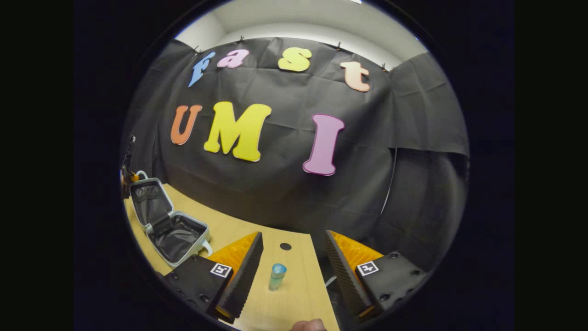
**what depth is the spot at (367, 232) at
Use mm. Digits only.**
806

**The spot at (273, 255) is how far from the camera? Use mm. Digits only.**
564

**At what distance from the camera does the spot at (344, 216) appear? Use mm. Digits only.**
780

